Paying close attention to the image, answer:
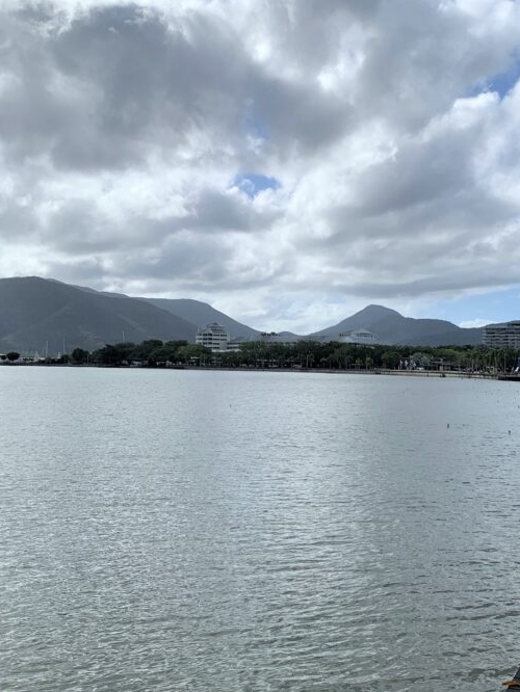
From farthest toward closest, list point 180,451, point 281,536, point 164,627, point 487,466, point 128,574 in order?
point 180,451 > point 487,466 > point 281,536 > point 128,574 > point 164,627

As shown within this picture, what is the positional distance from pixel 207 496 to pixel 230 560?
6.77m

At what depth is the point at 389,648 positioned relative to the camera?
8697mm

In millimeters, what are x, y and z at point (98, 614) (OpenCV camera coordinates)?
(-2281, 3821, 10447)

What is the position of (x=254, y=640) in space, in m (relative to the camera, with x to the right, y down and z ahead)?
(-0.07, 3.72, 9.16)

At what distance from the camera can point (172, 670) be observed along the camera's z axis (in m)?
8.37

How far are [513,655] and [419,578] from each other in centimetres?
330

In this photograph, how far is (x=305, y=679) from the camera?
312 inches

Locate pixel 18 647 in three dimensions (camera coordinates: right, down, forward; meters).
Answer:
(-3.02, 3.80, 9.31)

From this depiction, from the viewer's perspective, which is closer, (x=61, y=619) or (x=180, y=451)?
(x=61, y=619)

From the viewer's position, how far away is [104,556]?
1369 centimetres

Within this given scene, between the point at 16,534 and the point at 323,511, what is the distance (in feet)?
22.4

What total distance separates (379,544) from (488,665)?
18.9ft

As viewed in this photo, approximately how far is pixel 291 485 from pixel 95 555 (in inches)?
325

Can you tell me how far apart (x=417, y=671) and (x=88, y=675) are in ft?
12.1

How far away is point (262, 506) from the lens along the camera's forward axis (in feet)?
59.0

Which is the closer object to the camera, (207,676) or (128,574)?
(207,676)

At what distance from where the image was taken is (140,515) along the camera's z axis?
17.3 metres

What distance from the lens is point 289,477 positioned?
22.6 m

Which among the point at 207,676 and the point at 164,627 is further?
the point at 164,627

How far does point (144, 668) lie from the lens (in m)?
8.46

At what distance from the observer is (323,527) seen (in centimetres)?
1554

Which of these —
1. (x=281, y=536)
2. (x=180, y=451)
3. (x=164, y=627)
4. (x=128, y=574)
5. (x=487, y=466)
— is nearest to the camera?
(x=164, y=627)
